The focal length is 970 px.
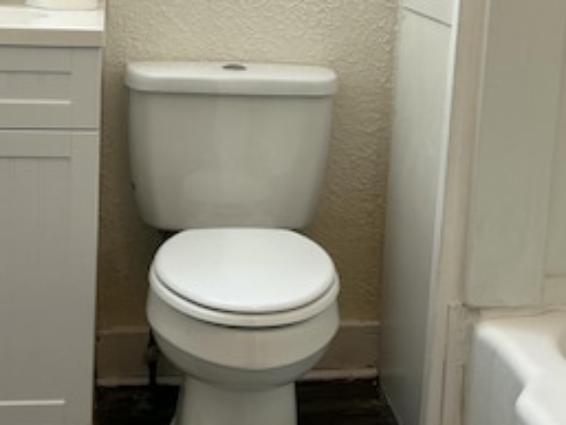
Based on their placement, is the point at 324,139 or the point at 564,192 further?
the point at 324,139

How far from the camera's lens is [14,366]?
1740 millimetres

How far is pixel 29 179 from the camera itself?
165 cm

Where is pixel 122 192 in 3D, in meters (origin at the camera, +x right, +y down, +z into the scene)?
(-0.35, -0.05, 2.13)

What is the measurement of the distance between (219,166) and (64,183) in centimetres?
36

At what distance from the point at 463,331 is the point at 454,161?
11.9 inches

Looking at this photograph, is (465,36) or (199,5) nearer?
(465,36)

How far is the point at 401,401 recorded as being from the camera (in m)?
2.05

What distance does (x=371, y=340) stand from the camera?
231 cm

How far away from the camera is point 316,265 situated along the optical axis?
1736 millimetres

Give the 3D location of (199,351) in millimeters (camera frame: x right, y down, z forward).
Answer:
(-135, 221, 1613)

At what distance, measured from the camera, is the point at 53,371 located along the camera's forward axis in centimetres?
175

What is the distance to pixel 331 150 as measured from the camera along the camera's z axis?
2170 mm

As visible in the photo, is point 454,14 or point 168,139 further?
point 168,139

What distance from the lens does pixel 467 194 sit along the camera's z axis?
1667 mm

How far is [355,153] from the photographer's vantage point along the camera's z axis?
2.19 m

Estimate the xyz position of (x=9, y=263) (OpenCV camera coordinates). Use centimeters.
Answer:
(-46, 8, 169)

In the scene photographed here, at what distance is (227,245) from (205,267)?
0.11 metres

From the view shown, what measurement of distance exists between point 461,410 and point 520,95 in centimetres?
57

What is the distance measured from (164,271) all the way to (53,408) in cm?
33

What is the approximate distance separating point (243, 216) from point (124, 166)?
32 cm
